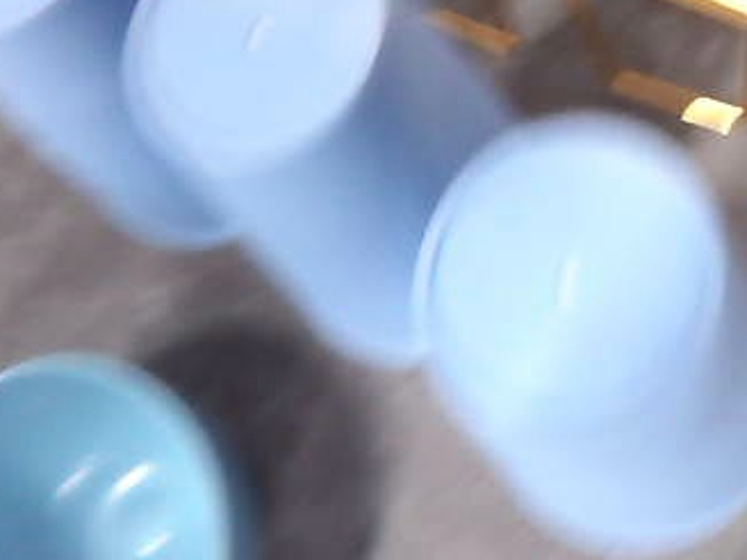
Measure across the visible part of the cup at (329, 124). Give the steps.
Physical size ≈ 6.2 cm
Edges: (223, 216), (437, 33)
Size in the image = √((437 − 223)² + (216 − 33)²) = 282 px
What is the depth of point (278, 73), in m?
0.204
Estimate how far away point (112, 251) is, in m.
0.385
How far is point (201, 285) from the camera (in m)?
0.373
